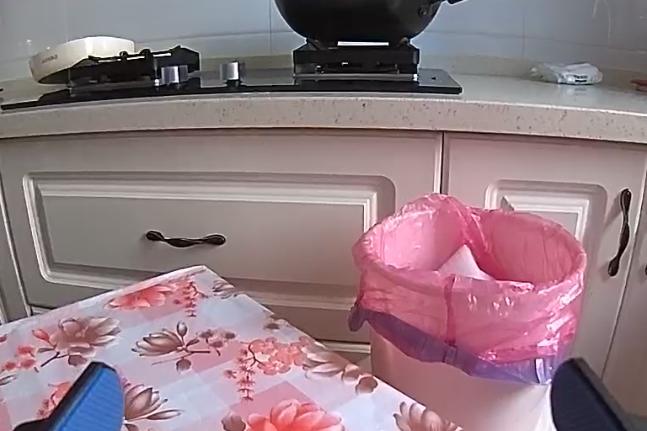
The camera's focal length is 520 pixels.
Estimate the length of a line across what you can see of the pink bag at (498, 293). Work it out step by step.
Physical span ≈ 22.2 cm
Opposite edges: (355, 262), (578, 311)
Span in pixels = √((578 − 355)² + (311 − 262)²) = 228 px
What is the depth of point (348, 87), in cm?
71.2
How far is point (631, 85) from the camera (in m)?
1.02
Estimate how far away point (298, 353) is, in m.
0.47
